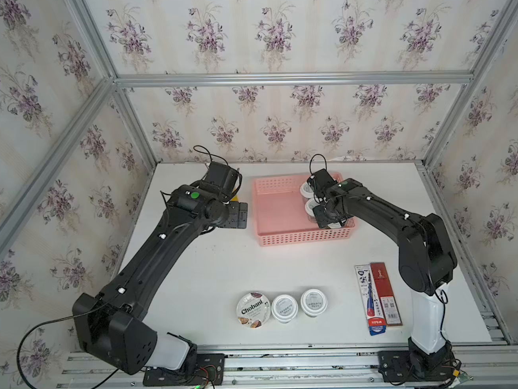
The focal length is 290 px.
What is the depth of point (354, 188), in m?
0.690
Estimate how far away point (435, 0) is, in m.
0.827
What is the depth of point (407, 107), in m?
1.088
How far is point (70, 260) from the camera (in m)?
0.791
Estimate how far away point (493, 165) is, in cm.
92.7
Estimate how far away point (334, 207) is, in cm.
72.2
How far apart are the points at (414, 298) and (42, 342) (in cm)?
86.2
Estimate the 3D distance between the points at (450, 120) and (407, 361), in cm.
84.8
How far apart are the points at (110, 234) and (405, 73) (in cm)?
113.1
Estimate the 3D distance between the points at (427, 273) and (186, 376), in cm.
56.9
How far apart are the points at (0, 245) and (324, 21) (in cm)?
95.1
